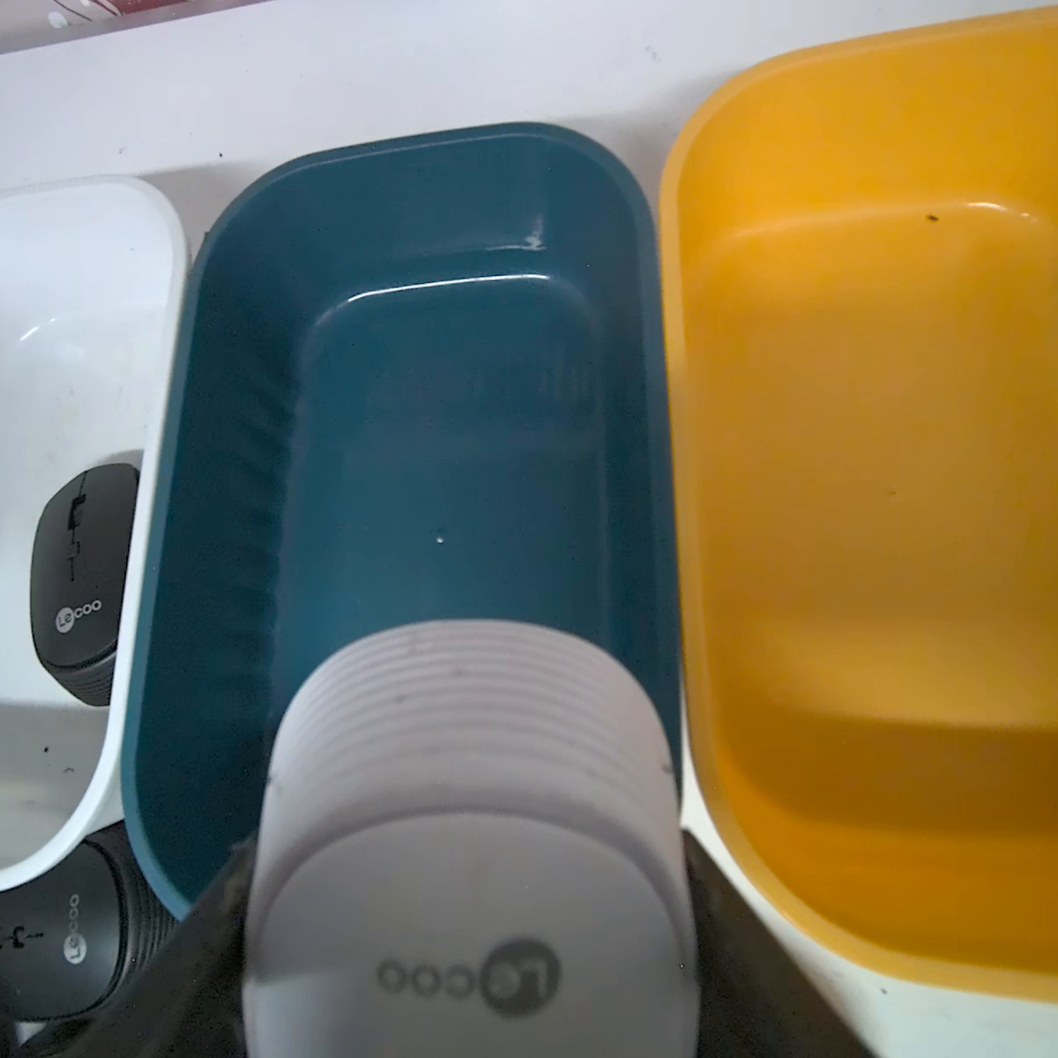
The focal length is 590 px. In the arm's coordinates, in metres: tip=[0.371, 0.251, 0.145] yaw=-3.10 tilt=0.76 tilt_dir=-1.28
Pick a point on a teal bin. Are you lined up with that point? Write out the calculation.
Teal bin: at (416, 460)
Where the gripper would land, going straight down: (477, 861)
Offset right in the image ≈ -0.054 m
Offset up in the image ≈ 0.112 m
Image right, in the arm's axes = (cos(yaw), sin(yaw)) = (cos(-3.10), sin(-3.10)) = (-0.999, -0.042)
Image up, in the arm's axes = (-sin(yaw), cos(yaw)) = (0.042, -0.999)
Move = offset right × image right + offset up × image up = -0.054 × (-0.999, -0.042) + 0.112 × (0.042, -0.999) = (0.059, -0.110) m
New position = tip + move = (0.371, 0.251) + (0.059, -0.110) = (0.430, 0.141) m
Length of the move = √(0.059² + (-0.110)²) = 0.125 m
Lined up (within 0.02 m)? 0.125 ≥ 0.02, so no
